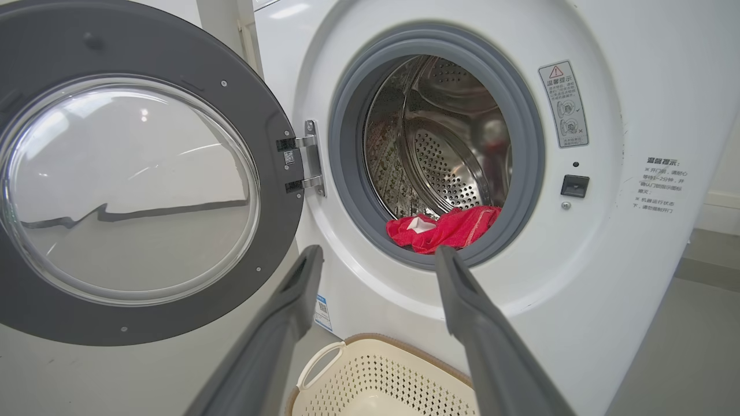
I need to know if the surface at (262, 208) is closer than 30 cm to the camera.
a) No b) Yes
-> a) No
